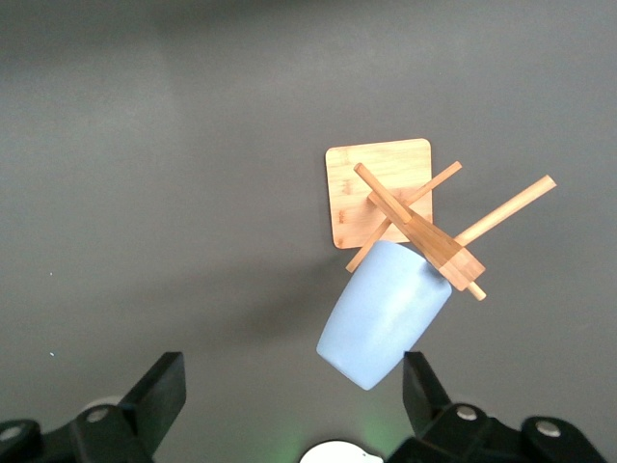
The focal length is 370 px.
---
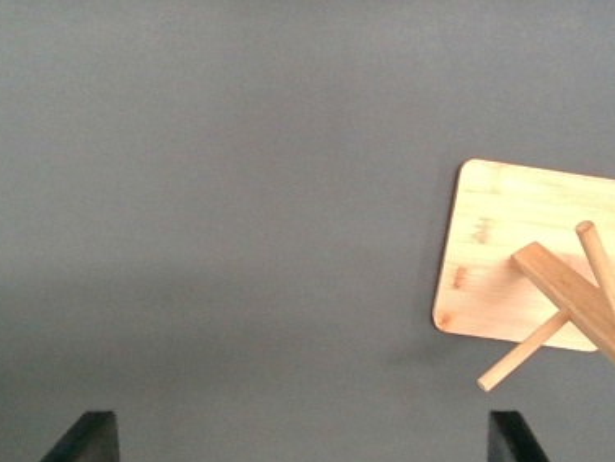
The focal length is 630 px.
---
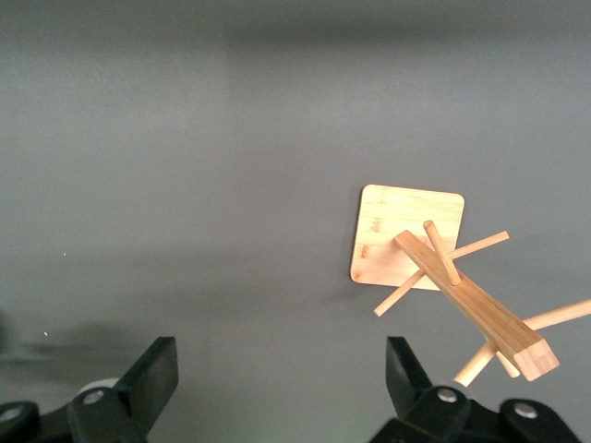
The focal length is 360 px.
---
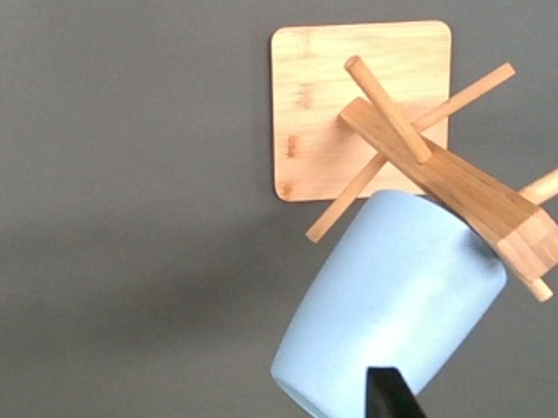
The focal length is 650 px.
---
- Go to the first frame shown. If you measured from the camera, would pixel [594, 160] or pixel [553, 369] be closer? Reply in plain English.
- Should be pixel [594, 160].
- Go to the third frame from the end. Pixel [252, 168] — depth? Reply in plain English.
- Approximately 22.3 inches.
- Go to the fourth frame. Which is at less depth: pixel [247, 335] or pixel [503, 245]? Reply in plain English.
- Pixel [503, 245].
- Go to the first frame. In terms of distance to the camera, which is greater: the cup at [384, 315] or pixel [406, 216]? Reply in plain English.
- My answer is pixel [406, 216].
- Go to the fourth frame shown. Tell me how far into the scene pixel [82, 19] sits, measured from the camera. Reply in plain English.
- Around 21.6 inches.
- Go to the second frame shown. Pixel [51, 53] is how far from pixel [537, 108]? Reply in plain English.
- About 16.9 inches apart.
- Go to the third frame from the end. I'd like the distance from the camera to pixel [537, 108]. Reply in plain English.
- I'd estimate 21.4 inches.
